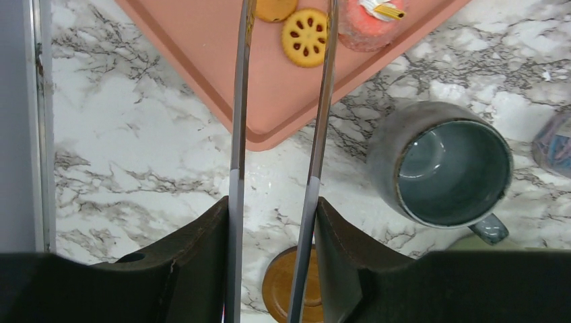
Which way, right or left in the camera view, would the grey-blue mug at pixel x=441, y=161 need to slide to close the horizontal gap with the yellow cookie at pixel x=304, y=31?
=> Left.
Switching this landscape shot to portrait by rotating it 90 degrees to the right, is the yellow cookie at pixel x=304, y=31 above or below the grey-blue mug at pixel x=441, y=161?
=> Above.
